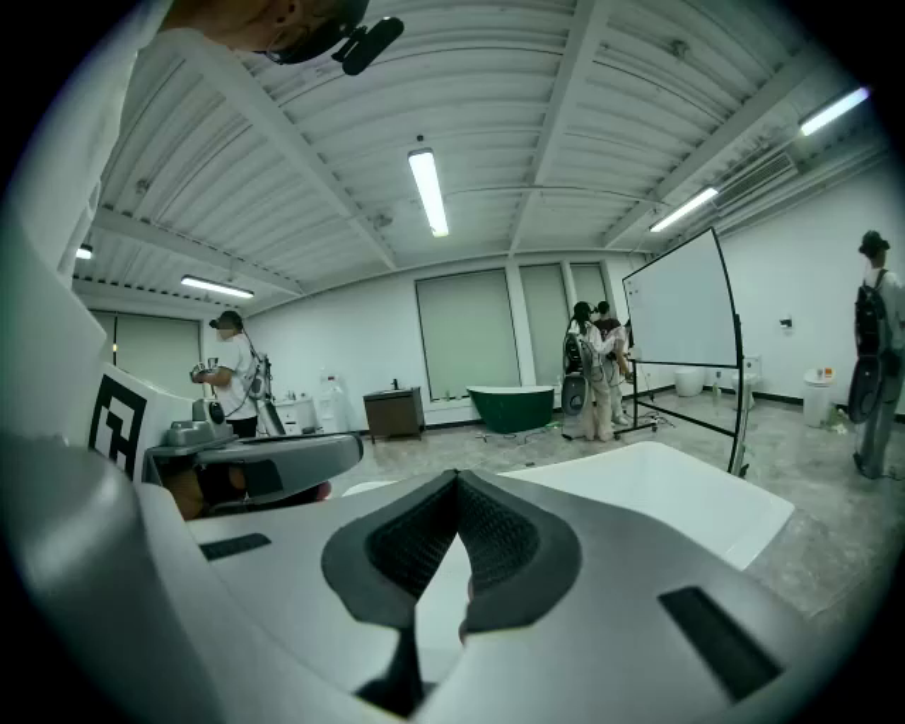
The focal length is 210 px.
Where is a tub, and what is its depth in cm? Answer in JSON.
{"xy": [506, 410], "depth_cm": 366.2}
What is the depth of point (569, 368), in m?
3.03
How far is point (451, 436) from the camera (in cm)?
409.1
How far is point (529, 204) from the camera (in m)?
3.07
